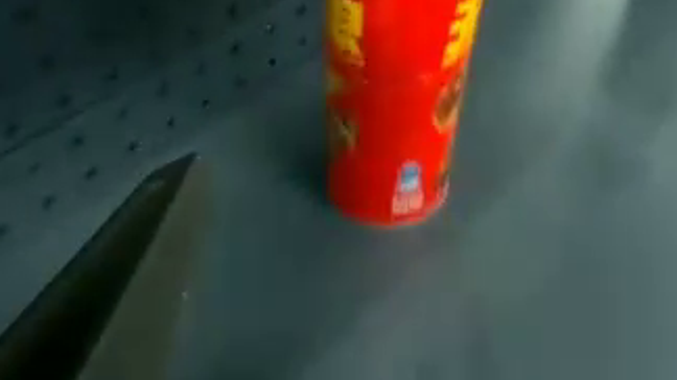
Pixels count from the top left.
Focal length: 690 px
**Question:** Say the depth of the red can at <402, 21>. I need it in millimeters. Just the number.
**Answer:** 256

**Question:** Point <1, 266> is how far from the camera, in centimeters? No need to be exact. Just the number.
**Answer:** 35

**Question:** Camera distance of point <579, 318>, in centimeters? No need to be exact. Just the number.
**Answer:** 32

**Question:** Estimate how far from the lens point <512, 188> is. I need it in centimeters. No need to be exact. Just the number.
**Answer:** 38

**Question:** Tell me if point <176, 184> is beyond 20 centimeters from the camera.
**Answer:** No.

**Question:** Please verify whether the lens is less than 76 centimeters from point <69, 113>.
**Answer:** Yes.

